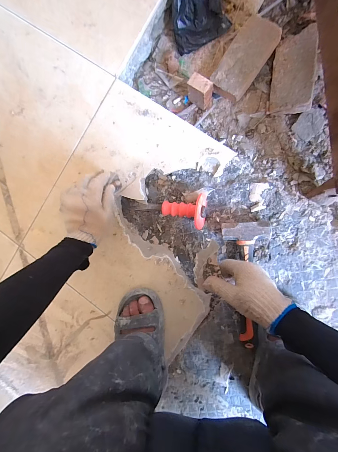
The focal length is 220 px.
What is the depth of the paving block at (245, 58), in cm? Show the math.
Opposite edges: (269, 21), (220, 95)
Actual span ≈ 21.7 cm
Span in the image = sqrt((269 - 220)^2 + (95 - 21)^2) = 89 px
Distance from the camera = focal length * actual span / span in the image = 220 * 21.7 / 89 = 53.6 cm
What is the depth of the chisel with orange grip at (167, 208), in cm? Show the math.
Opposite edges: (136, 209), (205, 215)
Actual span ≈ 16.0 cm
Span in the image = sqrt((205 - 136)^2 + (215 - 209)^2) = 69 px
Distance from the camera = focal length * actual span / span in the image = 220 * 16.0 / 69 = 51.0 cm
